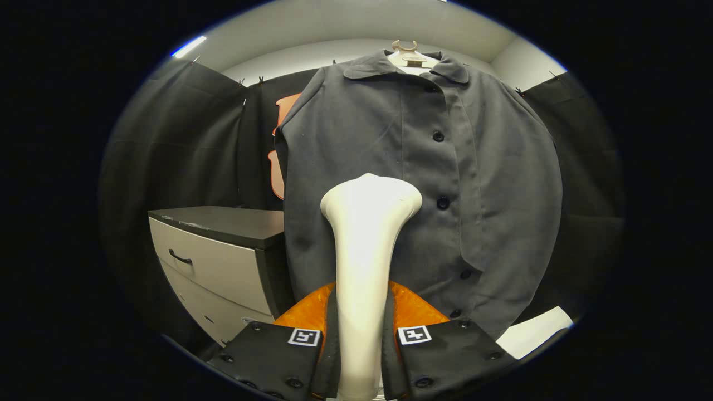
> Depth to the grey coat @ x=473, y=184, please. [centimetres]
The camera sees the grey coat @ x=473, y=184 at a depth of 20.5 cm.
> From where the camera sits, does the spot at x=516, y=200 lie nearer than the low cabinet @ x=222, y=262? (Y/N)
Y.
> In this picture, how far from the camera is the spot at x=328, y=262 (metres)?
Looking through the camera, the spot at x=328, y=262 is about 0.220 m away.
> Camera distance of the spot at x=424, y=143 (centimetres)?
The spot at x=424, y=143 is at a depth of 21.4 cm.
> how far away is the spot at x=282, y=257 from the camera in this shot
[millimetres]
The spot at x=282, y=257 has a depth from the camera of 268 mm.
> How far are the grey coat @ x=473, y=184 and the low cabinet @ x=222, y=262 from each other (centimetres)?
A string stretched from the grey coat @ x=473, y=184 to the low cabinet @ x=222, y=262 would measure 41.8 cm.
